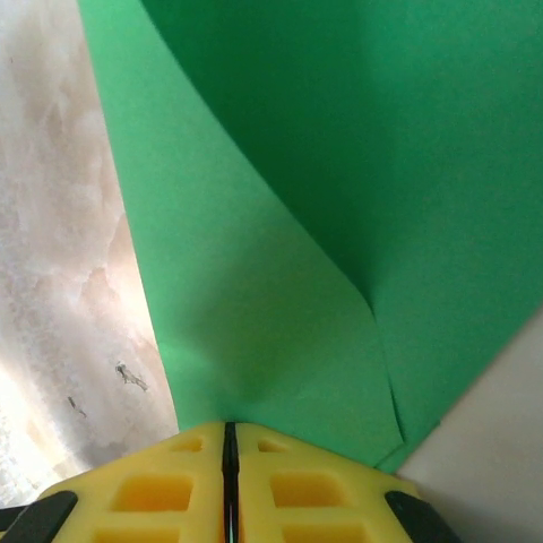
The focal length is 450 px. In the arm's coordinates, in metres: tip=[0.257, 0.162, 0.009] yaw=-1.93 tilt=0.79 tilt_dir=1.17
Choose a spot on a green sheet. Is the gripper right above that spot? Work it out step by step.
Green sheet: pixel (316, 152)
Spot straight below the gripper: (239, 441)
Gap right in the picture ≈ 0.014 m
Gap up in the picture ≈ 0.061 m
Picture right, in the arm's axes = (cos(yaw), sin(yaw)) = (cos(-1.93), sin(-1.93)) = (-0.352, -0.936)
Picture up, in the arm's axes = (-sin(yaw), cos(yaw)) = (0.936, -0.352)
Move = gap right × picture right + gap up × picture up = 0.014 × (-0.352, -0.936) + 0.061 × (0.936, -0.352) = (0.052, -0.035) m
Target = tip + move = (0.257, 0.162) + (0.052, -0.035) = (0.309, 0.127) m
Distance to move = √(0.052² + (-0.035)²) = 0.063 m
Lined up (within 0.02 m)? 0.063 ≥ 0.02, so no
